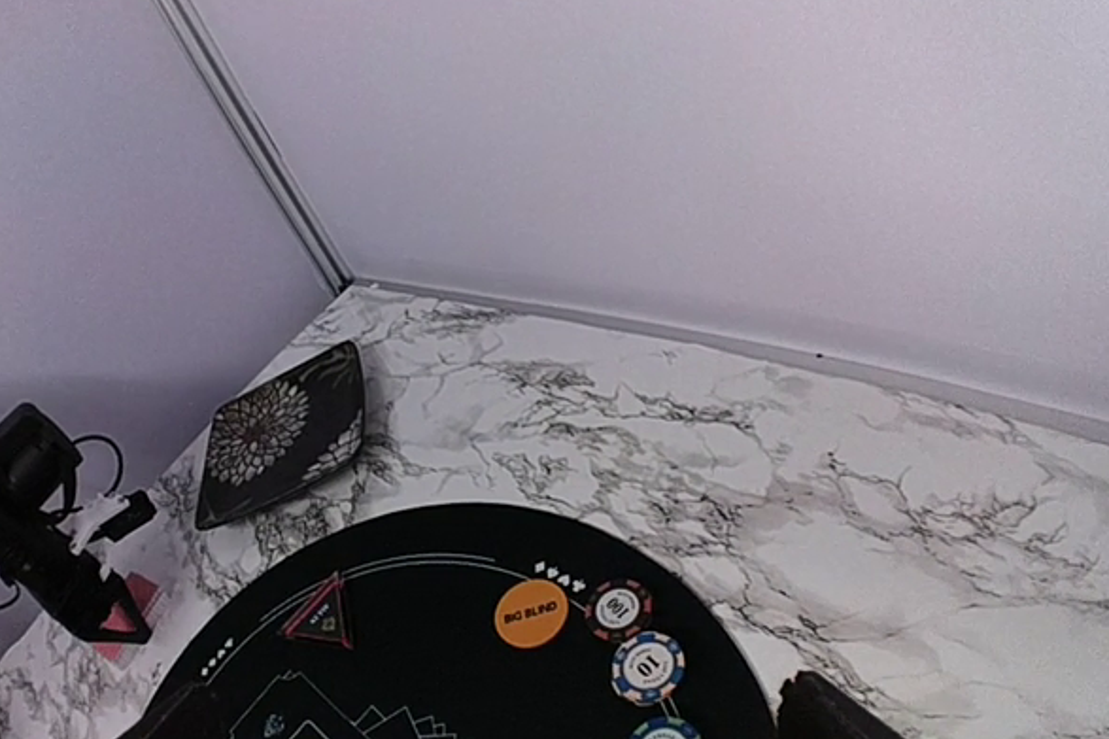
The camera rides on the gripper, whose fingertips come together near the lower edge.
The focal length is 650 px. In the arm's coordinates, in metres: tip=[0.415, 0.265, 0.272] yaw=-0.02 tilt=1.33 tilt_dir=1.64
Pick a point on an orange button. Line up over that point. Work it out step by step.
Orange button: pixel (528, 613)
Where the gripper would land: below the image
Gap right in the image ≈ -0.076 m
Gap up in the image ≈ 0.176 m
Image right, in the arm's axes = (cos(yaw), sin(yaw)) = (cos(-0.02), sin(-0.02)) = (1.000, -0.020)
Image up, in the arm's axes = (-sin(yaw), cos(yaw)) = (0.020, 1.000)
Move = gap right × image right + gap up × image up = -0.076 × (1.000, -0.020) + 0.176 × (0.020, 1.000) = (-0.072, 0.178) m
New position = tip + move = (0.415, 0.265) + (-0.072, 0.178) = (0.343, 0.443) m
Length of the move = √((-0.072)² + 0.178²) = 0.192 m
Lined up to begin with (within 0.02 m)? 0.192 ≥ 0.02, so no
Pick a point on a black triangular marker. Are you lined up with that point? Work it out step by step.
Black triangular marker: pixel (320, 613)
Where the gripper would land: below the image
Gap right in the image ≈ -0.237 m
Gap up in the image ≈ 0.205 m
Image right, in the arm's axes = (cos(yaw), sin(yaw)) = (cos(-0.02), sin(-0.02)) = (1.000, -0.020)
Image up, in the arm's axes = (-sin(yaw), cos(yaw)) = (0.020, 1.000)
Move = gap right × image right + gap up × image up = -0.237 × (1.000, -0.020) + 0.205 × (0.020, 1.000) = (-0.233, 0.210) m
New position = tip + move = (0.415, 0.265) + (-0.233, 0.210) = (0.182, 0.475) m
Length of the move = √((-0.233)² + 0.210²) = 0.314 m
Lined up (within 0.02 m)? 0.314 ≥ 0.02, so no
